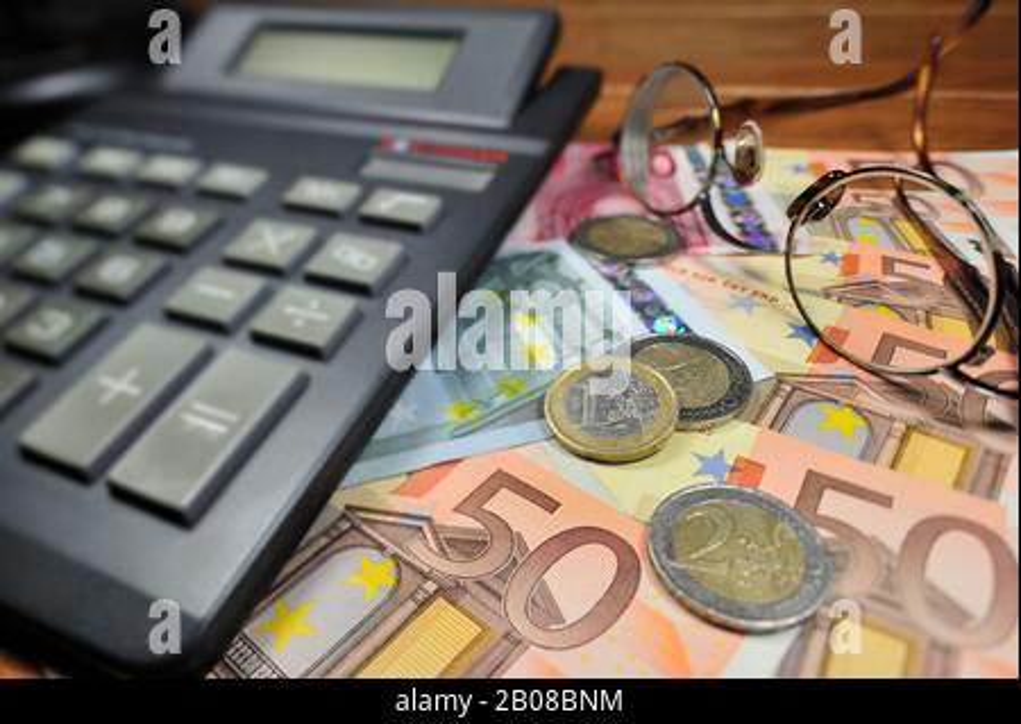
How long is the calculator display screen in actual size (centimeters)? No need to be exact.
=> Around 5 cm long.
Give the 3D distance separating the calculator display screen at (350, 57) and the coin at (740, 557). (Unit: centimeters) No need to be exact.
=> Estimated: 18 cm.
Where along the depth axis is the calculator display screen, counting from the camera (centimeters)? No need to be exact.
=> I'd estimate 26 cm.
